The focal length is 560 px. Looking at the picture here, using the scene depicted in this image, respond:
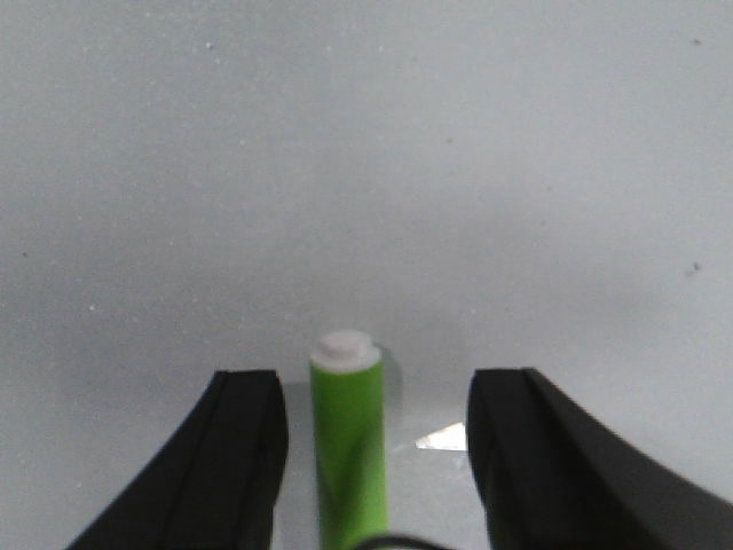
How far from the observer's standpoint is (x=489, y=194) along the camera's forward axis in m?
0.127

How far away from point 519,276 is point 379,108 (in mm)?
49

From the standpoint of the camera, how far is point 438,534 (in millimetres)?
139

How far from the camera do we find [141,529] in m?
0.072

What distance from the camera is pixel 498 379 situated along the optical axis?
0.108 meters

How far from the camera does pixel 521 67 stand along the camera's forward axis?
0.123m

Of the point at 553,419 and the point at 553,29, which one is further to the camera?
the point at 553,29

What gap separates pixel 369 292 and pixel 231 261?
0.106ft

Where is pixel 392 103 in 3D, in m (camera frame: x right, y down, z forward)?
(0.006, -0.035, 0.124)

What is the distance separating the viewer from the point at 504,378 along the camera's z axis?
4.27 inches

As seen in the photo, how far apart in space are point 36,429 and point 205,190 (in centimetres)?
7.0

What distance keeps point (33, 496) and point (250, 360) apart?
0.063 meters

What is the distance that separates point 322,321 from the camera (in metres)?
0.131

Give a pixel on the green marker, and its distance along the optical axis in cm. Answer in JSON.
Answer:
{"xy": [349, 440], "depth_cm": 12.2}

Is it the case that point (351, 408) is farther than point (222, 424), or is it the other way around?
point (351, 408)

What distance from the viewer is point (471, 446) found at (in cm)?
11.1

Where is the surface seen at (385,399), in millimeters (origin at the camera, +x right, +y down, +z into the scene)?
(5, 33, 134)

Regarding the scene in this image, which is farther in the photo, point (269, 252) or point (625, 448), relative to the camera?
point (269, 252)
